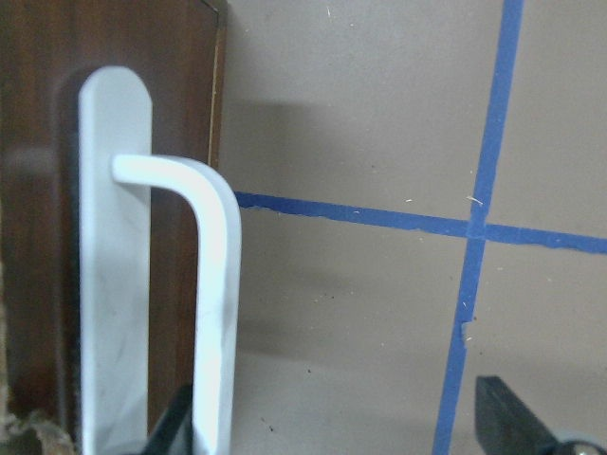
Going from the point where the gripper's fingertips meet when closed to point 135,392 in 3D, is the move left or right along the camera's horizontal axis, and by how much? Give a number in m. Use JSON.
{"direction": "left", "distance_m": 0.073}

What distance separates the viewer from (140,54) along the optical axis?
0.568ft

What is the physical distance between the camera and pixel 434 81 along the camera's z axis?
0.242 meters

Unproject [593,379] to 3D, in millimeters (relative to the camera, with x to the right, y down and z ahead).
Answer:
(161, 88, 247)

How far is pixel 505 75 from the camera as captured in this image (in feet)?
0.770

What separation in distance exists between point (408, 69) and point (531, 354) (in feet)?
0.582

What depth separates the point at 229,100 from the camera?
267 mm

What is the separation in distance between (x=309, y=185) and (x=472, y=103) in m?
0.102

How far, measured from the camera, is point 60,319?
132 millimetres

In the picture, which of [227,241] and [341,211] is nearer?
[227,241]

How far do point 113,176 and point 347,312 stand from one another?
0.174 metres

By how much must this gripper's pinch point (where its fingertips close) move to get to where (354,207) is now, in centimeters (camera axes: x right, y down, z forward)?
(1.6, -7.1, 10.2)

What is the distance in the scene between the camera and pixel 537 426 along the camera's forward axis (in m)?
0.112

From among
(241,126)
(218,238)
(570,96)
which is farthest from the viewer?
(241,126)

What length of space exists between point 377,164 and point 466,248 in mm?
70

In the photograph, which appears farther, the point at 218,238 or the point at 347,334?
the point at 347,334

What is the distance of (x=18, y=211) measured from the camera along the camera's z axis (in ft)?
0.383

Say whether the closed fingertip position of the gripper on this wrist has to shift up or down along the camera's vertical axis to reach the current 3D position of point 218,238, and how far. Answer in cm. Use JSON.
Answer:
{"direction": "up", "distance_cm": 5.6}

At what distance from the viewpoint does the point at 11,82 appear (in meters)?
0.113

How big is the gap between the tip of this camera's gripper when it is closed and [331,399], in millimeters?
132

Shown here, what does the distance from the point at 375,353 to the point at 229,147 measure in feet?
0.513

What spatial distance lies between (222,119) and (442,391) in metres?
0.214

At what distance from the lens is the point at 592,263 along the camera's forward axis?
0.783 feet

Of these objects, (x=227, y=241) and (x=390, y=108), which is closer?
(x=227, y=241)

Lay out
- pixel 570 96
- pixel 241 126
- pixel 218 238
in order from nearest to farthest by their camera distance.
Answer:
pixel 218 238
pixel 570 96
pixel 241 126

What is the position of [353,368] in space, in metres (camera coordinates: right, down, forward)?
(0.028, 0.090, 0.275)

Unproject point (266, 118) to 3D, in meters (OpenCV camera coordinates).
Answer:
(-0.025, -0.064, 0.264)
